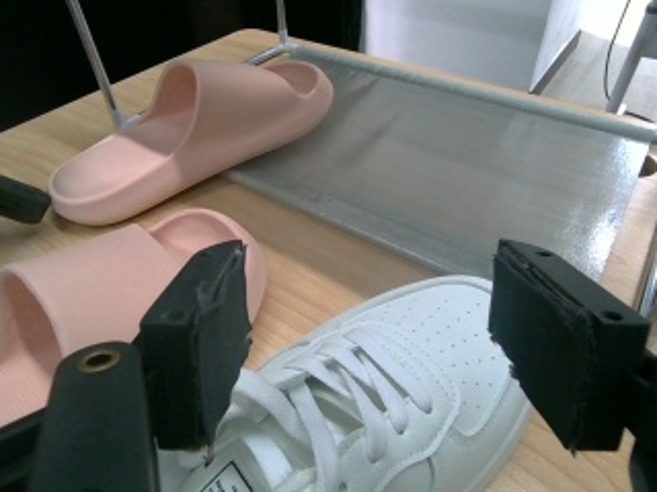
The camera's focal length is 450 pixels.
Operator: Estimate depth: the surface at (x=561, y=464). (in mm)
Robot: 214mm
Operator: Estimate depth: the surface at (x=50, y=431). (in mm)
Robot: 53mm
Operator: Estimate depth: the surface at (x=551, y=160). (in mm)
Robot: 389mm
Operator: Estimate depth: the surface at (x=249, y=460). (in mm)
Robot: 149mm
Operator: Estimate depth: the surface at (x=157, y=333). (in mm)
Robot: 69mm
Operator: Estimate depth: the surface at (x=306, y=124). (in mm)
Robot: 406mm
